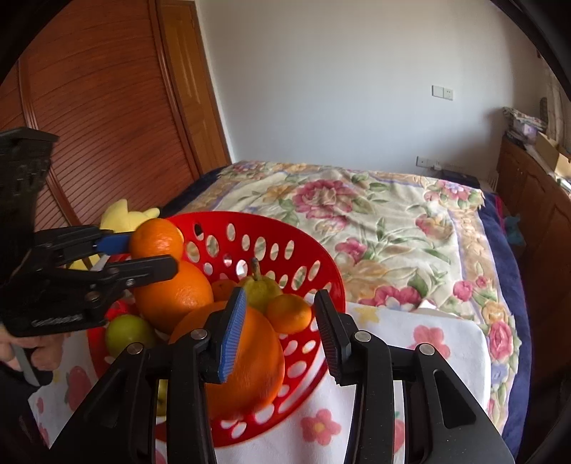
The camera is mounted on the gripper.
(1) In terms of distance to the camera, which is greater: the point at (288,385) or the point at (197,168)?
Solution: the point at (197,168)
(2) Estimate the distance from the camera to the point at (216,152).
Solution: around 77.9 in
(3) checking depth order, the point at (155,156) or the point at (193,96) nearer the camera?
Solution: the point at (155,156)
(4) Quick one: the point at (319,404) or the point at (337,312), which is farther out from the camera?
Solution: the point at (319,404)
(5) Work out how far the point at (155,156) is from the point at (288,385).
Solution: around 42.1 in
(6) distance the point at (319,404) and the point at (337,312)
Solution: around 5.2 in
